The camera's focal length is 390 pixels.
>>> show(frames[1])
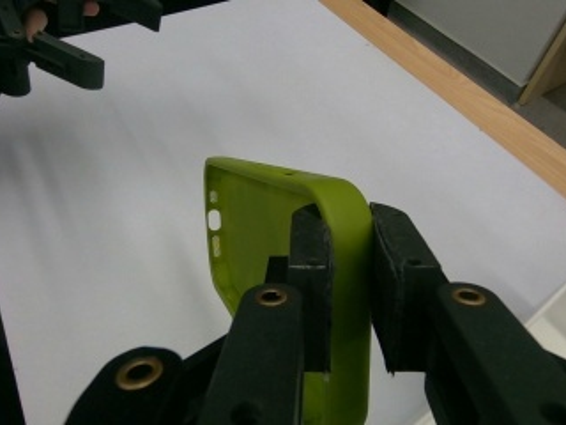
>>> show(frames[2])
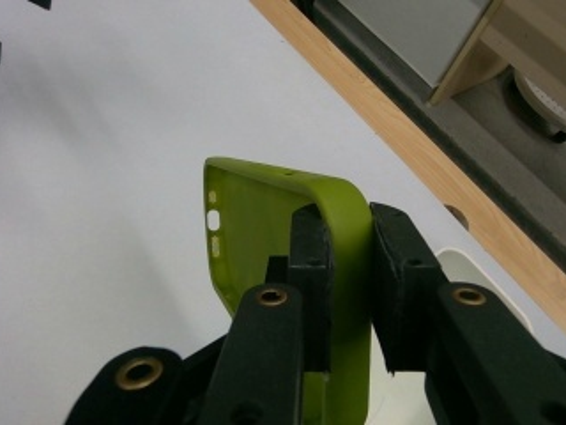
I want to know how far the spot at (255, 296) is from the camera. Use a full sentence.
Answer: The spot at (255, 296) sits 7.1 cm from the camera.
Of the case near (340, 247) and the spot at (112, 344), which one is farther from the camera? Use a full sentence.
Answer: Looking at the spot at (112, 344) and the case near (340, 247), the one further back is the spot at (112, 344).
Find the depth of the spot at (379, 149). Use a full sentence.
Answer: The distance between the camera and the spot at (379, 149) comes out to 49.0 cm.
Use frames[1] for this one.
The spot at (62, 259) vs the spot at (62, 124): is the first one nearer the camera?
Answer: yes
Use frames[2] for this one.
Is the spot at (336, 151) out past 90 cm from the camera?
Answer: no
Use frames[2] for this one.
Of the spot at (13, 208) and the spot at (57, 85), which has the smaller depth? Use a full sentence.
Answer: Of the spot at (57, 85) and the spot at (13, 208), the one nearer the lens is the spot at (13, 208).
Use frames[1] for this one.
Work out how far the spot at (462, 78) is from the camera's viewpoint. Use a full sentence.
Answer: The spot at (462, 78) has a depth from the camera of 53.2 cm.
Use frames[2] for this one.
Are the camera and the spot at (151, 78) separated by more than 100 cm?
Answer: no
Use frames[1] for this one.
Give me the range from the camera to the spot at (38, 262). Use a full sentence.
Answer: The z-distance from the camera to the spot at (38, 262) is 33.3 cm.
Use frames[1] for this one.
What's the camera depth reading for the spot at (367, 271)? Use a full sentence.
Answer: The z-distance from the camera to the spot at (367, 271) is 8.8 cm.
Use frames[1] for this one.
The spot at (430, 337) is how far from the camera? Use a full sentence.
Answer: The spot at (430, 337) has a depth from the camera of 6.9 cm.
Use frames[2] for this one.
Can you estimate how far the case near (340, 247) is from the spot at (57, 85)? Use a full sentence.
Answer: The distance of the spot at (57, 85) from the case near (340, 247) is about 46.5 cm.
